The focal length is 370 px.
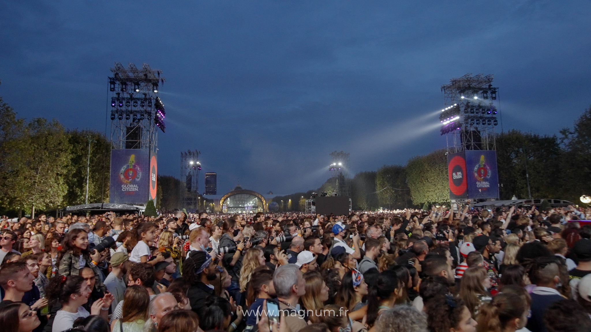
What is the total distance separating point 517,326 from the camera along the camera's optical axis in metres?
3.00

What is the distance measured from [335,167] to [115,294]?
156ft

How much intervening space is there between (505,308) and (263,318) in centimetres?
191

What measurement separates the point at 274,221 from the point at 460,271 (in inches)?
298

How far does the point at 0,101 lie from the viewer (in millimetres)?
21031

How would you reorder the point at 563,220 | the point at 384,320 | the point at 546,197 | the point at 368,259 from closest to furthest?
the point at 384,320 → the point at 368,259 → the point at 563,220 → the point at 546,197

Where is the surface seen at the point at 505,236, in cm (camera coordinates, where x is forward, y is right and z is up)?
(697, 392, -131)

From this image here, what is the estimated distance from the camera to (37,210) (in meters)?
32.0

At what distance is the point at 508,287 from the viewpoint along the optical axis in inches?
127

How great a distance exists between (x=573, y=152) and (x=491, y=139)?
34.9ft

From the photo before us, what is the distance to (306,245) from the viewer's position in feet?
19.7

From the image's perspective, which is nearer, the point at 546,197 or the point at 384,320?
the point at 384,320

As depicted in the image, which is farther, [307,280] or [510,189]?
[510,189]

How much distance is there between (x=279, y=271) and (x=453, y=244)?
18.3ft

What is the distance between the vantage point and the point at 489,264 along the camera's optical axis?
6.21 meters

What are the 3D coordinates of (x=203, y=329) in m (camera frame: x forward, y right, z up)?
(3.44, -0.84, -1.51)

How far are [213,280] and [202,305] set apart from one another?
65 cm

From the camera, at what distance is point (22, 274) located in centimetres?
382

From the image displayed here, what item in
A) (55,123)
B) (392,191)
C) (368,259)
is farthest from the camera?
(392,191)

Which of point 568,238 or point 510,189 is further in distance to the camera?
point 510,189

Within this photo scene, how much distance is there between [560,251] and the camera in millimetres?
5383

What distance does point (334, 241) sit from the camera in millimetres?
6621

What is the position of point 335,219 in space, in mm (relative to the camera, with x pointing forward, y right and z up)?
(14766, 1566, -2113)
